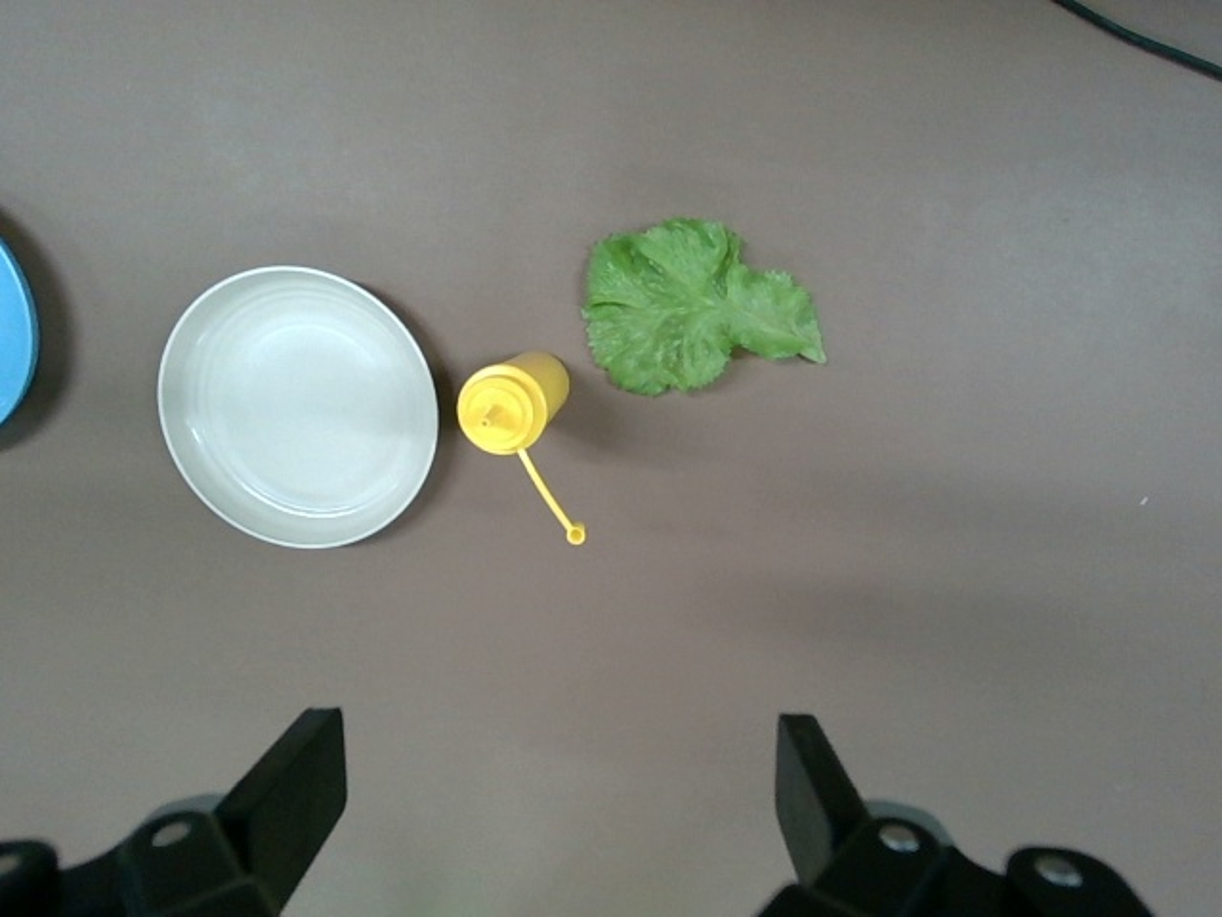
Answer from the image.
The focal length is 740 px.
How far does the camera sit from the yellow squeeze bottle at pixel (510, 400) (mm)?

377 millimeters

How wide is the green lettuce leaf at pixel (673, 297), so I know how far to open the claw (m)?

0.142 meters

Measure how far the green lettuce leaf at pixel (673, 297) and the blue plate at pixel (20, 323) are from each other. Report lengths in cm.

46.1 centimeters

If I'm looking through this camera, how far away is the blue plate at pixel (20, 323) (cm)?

51.8 centimeters

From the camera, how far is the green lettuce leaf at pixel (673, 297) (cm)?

49.6 centimeters

